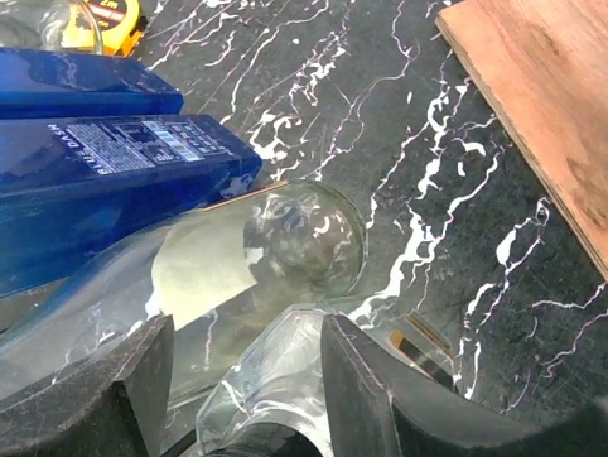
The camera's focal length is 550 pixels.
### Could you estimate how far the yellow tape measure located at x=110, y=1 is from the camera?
44.8 cm

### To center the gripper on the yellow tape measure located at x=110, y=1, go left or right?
left

